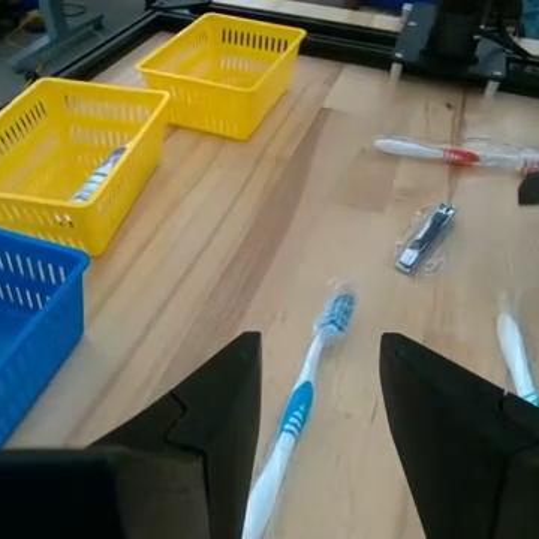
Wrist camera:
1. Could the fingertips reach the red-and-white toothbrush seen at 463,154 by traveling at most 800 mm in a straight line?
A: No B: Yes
B
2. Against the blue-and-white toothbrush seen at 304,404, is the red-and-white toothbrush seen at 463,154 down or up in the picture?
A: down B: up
B
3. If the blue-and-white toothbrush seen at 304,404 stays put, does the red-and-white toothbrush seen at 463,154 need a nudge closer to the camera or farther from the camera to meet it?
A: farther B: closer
B
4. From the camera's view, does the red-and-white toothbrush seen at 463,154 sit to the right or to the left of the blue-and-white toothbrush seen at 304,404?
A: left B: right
B
